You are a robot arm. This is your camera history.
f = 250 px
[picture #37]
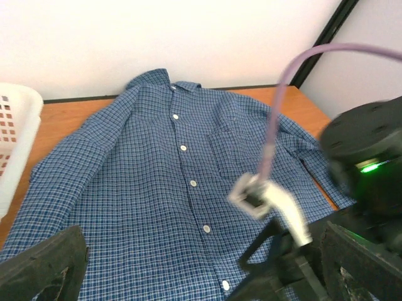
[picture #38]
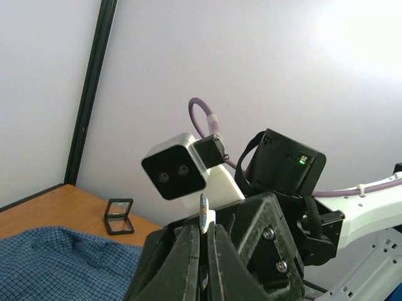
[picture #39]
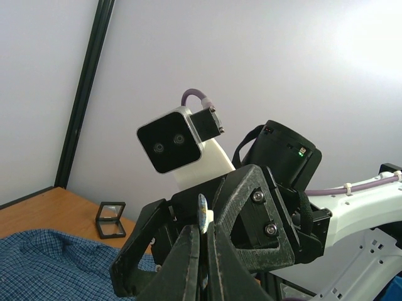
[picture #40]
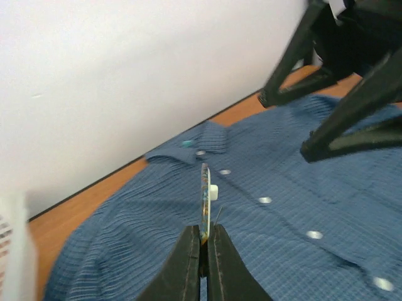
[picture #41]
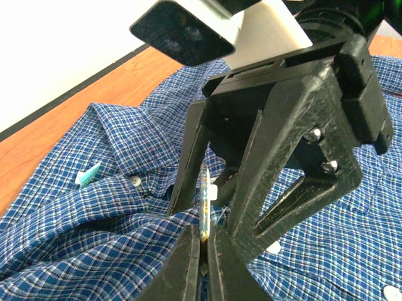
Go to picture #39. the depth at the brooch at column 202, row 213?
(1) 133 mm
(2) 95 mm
2
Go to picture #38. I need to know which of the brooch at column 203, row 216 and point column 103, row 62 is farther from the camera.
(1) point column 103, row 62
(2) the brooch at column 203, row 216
1
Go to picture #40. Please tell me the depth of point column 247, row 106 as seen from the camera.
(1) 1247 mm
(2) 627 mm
2
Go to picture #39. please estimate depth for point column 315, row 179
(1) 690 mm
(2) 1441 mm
1
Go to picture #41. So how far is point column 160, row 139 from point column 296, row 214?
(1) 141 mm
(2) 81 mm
1
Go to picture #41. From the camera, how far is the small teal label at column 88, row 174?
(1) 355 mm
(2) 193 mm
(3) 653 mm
2
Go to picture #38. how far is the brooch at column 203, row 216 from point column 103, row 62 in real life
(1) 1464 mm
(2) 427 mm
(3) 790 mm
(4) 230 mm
3
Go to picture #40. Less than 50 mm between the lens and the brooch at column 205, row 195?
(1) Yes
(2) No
2
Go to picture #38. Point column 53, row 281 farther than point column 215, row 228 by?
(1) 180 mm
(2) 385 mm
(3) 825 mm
2
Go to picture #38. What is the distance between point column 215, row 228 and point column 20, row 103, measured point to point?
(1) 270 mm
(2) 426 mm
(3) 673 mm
3
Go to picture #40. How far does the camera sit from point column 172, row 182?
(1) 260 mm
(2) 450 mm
2
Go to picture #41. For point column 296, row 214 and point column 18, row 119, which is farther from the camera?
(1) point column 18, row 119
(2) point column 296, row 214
1
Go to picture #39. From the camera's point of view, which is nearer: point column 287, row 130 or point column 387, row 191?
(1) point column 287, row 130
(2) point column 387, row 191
1
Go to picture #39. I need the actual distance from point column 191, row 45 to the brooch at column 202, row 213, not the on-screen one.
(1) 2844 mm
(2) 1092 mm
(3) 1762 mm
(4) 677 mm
4
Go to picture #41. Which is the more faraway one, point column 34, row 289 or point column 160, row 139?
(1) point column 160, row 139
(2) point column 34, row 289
1
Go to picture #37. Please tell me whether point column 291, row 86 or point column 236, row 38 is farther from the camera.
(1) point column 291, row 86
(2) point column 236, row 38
1
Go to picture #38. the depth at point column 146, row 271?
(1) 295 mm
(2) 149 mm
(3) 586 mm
2
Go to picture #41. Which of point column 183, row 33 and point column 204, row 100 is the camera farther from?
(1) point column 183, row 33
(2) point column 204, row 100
2
